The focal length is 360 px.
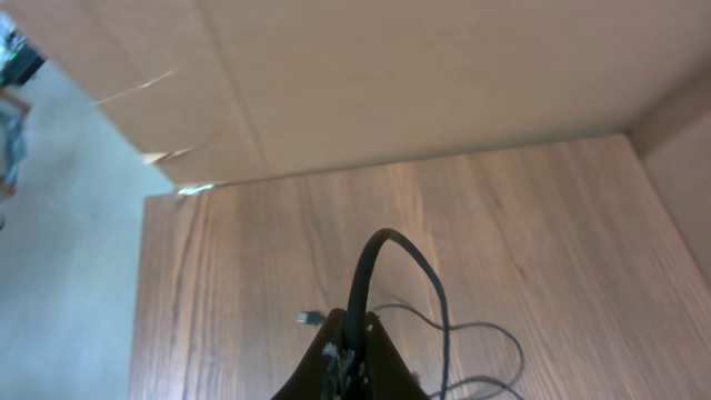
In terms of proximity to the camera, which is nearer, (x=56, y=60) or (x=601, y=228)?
(x=56, y=60)

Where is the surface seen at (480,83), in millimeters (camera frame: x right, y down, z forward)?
(158, -149, 458)

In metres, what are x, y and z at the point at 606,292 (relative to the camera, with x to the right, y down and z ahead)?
(0.362, 0.133, 0.518)

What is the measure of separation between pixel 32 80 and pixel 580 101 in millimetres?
2160

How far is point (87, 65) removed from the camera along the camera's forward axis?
33.2 centimetres

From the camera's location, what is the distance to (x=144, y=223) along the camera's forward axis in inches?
21.28

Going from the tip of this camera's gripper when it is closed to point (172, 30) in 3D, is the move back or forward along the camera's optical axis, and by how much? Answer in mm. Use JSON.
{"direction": "forward", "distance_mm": 221}

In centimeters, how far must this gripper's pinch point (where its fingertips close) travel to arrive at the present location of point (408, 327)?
42.5

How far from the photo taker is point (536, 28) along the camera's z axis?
388 millimetres

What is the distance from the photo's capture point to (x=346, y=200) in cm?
56.6

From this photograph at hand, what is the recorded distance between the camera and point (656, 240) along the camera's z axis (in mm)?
553

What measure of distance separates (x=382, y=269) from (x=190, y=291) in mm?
272

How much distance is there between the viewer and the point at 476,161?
0.601 m

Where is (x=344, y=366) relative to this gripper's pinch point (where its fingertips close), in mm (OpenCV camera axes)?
(-1, 1, -20)

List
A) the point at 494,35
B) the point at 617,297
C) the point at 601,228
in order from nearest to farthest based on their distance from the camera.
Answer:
the point at 494,35 → the point at 617,297 → the point at 601,228

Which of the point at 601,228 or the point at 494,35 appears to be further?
the point at 601,228

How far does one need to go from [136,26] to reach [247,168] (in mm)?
258

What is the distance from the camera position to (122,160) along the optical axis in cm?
147.5

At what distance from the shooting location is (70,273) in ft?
4.181

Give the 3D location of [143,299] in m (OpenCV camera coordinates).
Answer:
(-0.294, 0.136, 0.495)

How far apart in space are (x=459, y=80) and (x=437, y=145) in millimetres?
141

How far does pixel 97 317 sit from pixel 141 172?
1.845 feet

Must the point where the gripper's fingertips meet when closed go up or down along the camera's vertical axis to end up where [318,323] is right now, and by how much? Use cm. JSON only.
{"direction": "down", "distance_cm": 13.3}

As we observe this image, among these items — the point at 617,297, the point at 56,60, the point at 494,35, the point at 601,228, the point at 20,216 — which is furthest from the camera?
the point at 20,216

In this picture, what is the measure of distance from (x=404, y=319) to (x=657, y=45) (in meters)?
0.472

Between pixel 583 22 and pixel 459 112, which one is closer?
pixel 583 22

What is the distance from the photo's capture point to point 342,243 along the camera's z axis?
537 millimetres
